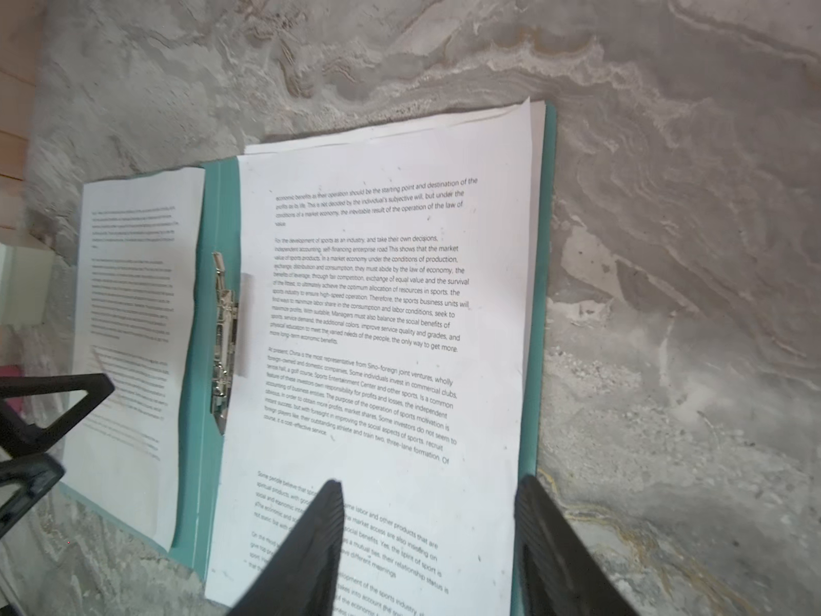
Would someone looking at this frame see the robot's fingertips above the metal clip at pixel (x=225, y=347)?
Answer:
no
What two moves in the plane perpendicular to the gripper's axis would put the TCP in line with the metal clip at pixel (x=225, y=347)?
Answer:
14 centimetres to the left, 6 centimetres down
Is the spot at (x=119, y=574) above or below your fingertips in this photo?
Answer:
below
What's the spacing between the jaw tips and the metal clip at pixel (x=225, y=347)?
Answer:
approx 22 centimetres
